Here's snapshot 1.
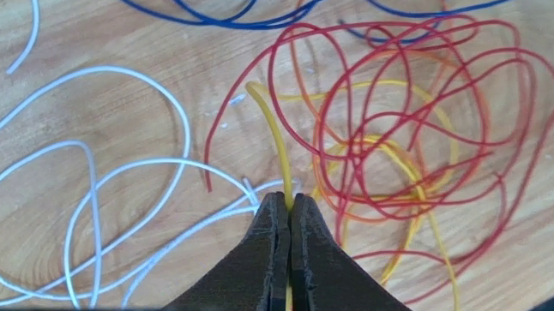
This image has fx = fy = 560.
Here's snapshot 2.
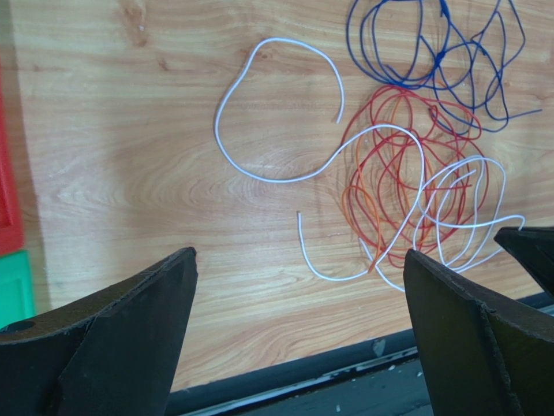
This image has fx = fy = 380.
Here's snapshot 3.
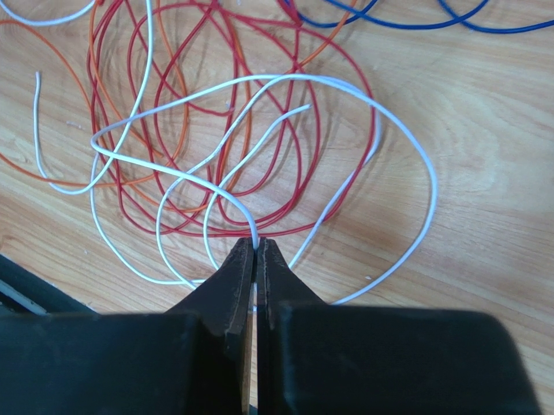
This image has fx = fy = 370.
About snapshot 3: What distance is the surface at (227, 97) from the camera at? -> Around 7.8 in.
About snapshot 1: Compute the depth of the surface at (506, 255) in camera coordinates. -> Around 13.5 in.
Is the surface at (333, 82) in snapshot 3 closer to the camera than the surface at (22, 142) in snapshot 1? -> Yes.
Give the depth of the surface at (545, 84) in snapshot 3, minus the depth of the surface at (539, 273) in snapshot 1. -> -7.9 in.
